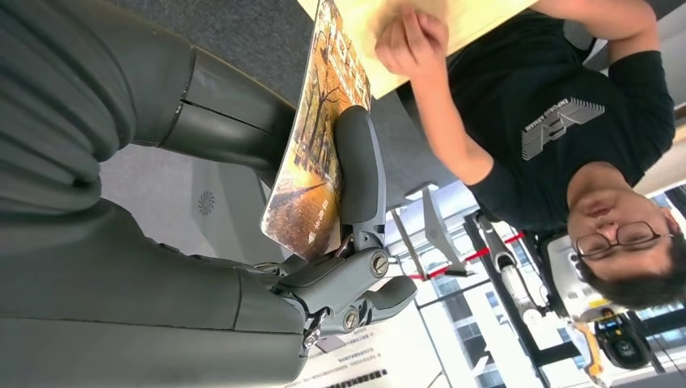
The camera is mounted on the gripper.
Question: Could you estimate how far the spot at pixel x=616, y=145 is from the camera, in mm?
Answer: Depth: 740 mm.

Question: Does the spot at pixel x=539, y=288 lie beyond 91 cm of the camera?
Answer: yes

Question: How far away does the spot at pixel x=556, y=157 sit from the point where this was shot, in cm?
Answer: 78.0 cm from the camera.

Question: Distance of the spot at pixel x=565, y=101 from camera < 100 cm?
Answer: yes

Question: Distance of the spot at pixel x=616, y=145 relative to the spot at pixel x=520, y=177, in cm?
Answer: My estimate is 19.6 cm.

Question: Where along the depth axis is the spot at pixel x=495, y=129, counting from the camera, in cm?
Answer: Around 85.5 cm.

